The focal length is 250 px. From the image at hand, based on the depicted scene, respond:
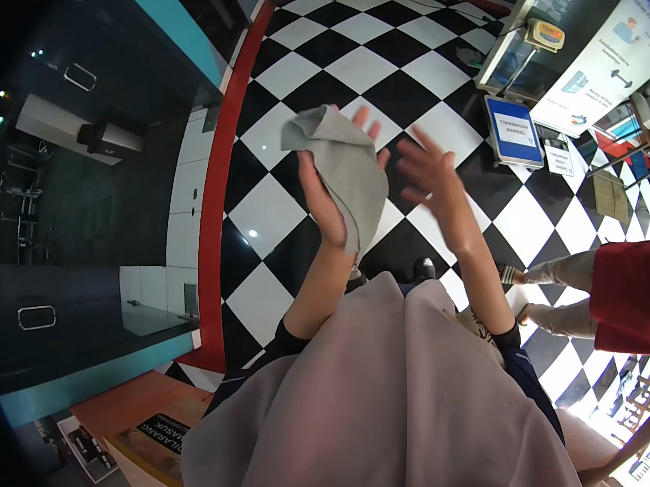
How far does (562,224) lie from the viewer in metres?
1.131

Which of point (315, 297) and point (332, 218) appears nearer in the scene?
point (332, 218)

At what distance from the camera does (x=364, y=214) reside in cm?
25.2

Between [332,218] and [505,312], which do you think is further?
[505,312]

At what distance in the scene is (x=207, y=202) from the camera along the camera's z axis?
5.237 ft

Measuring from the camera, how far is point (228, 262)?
153.4 centimetres

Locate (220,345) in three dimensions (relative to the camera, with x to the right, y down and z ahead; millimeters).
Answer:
(-742, 692, 1529)

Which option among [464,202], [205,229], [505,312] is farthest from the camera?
[205,229]

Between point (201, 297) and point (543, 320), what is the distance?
80.70 inches

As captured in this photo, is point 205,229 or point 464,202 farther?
point 205,229

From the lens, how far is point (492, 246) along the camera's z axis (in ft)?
4.190

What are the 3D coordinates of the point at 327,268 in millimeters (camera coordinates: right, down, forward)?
(2, 26, 261)

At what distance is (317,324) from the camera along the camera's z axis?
0.328 metres

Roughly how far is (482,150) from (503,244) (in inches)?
25.62

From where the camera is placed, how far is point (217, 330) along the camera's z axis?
1.531 metres

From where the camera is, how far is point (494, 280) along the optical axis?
9.81 inches

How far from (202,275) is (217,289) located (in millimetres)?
171

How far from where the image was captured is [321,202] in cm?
22.1

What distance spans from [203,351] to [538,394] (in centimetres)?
183.5

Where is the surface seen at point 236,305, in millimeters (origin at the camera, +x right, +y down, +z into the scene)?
(-546, 373, 1442)

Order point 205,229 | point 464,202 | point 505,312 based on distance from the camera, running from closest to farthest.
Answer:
1. point 464,202
2. point 505,312
3. point 205,229

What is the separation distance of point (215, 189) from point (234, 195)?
16.5 centimetres

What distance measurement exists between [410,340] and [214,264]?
1569 mm
